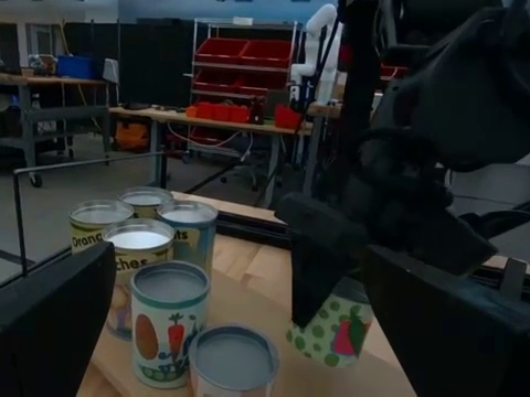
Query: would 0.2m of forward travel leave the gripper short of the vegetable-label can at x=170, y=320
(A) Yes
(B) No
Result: B
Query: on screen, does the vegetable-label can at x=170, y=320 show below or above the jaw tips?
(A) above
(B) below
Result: B
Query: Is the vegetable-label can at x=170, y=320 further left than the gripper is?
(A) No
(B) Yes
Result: B
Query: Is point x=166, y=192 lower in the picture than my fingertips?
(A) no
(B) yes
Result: A
